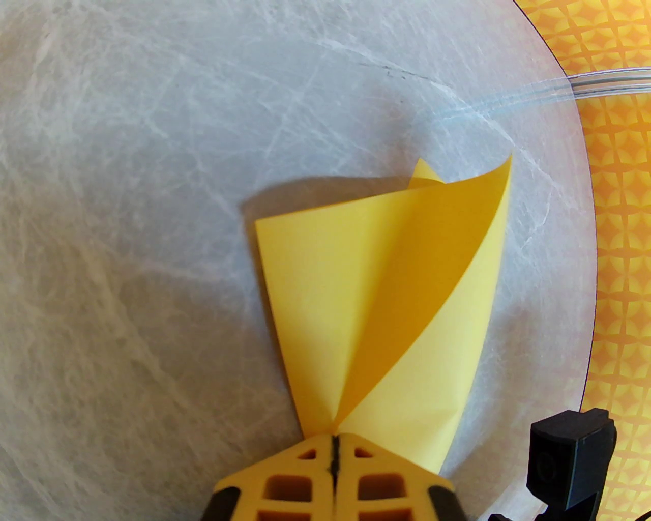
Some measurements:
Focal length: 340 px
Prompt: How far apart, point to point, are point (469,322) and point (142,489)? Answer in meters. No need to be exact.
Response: 0.10 meters.

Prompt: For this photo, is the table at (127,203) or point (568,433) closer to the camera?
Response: The table at (127,203).

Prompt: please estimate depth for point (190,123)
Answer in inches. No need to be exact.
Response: 3 inches.

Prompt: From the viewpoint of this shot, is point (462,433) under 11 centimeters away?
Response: No.

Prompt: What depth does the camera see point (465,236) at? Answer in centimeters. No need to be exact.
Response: 9 centimeters.

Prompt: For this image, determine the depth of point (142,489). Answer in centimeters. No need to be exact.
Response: 6 centimeters.

